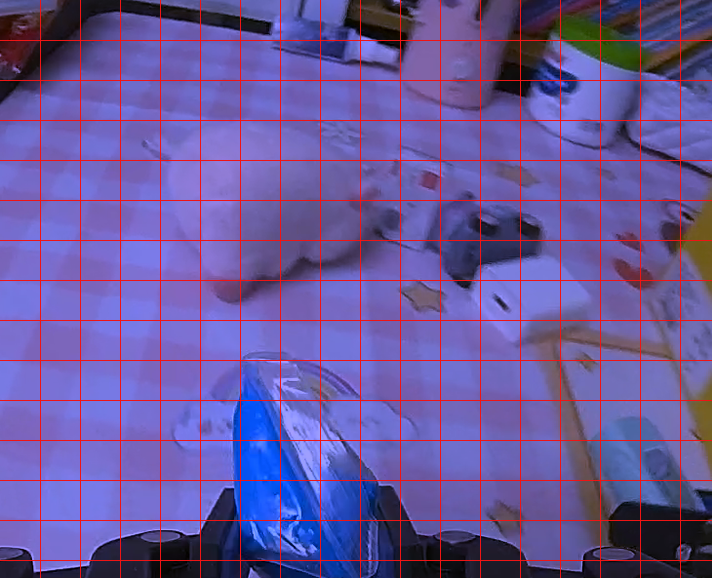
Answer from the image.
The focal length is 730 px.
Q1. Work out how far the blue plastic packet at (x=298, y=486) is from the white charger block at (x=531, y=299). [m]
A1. 0.288

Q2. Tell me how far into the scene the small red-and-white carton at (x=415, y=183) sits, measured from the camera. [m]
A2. 0.417

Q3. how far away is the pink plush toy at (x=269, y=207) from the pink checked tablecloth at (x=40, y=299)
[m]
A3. 0.121

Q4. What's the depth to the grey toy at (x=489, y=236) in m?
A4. 0.410

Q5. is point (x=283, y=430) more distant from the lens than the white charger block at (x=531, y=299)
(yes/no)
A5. No.

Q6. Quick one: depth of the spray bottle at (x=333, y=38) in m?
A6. 0.647

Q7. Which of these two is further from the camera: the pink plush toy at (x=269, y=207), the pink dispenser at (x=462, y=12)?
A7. pink dispenser

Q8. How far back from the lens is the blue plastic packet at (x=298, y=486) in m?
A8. 0.123

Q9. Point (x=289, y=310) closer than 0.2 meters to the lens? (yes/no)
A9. No.

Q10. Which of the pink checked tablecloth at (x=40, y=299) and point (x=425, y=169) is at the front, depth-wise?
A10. pink checked tablecloth at (x=40, y=299)

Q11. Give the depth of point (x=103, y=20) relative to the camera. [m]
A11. 0.632

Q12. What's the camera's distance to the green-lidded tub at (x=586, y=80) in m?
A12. 0.617

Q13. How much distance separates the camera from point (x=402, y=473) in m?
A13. 0.306

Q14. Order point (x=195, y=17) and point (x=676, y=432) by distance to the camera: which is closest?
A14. point (x=676, y=432)

